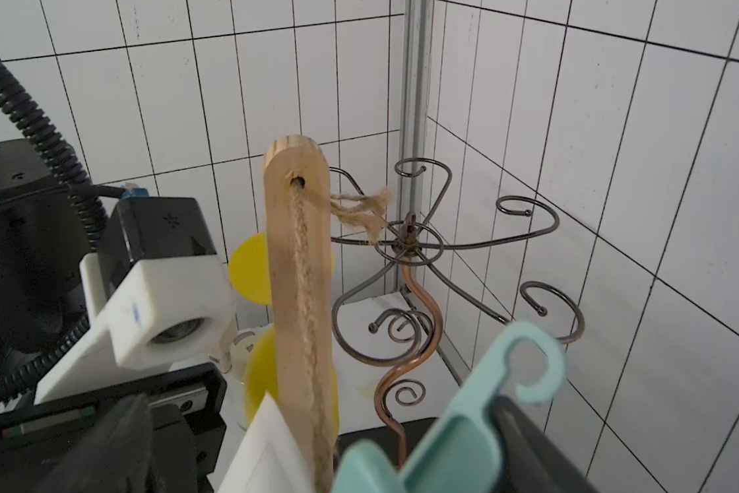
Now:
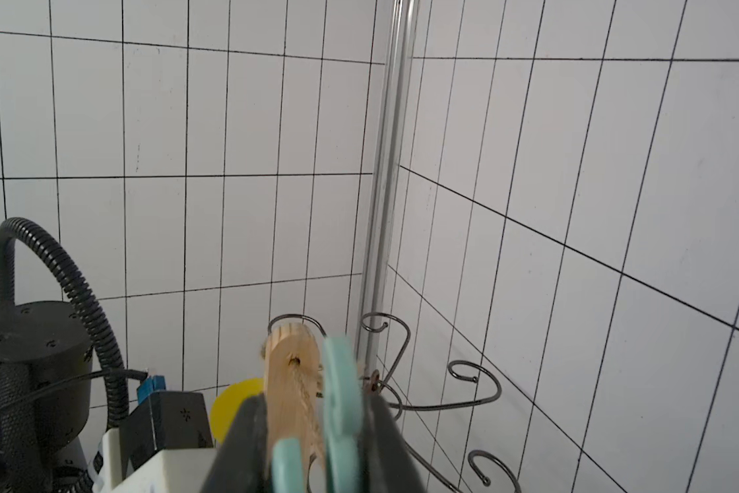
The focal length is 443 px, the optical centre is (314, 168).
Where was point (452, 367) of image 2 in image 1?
[502, 203]
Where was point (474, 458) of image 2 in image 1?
[528, 289]
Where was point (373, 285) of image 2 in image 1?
[412, 140]
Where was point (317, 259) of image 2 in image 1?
[349, 118]
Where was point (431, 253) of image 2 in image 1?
[475, 92]
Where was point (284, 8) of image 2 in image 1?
out of view
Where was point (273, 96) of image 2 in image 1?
out of view
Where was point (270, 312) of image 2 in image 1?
hidden
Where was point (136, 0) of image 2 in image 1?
out of view
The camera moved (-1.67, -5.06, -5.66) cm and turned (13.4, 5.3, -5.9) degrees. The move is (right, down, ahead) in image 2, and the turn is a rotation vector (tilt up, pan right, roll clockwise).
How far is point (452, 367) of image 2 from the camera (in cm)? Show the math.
In image 1: (502, 203)
Lens distortion: small, but non-square pixels can throw off triangulation
Depth by eye: about 58.0 cm
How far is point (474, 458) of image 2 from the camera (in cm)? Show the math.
In image 1: (528, 289)
Lens distortion: small, but non-square pixels can throw off triangulation
Depth by eye: about 53.6 cm
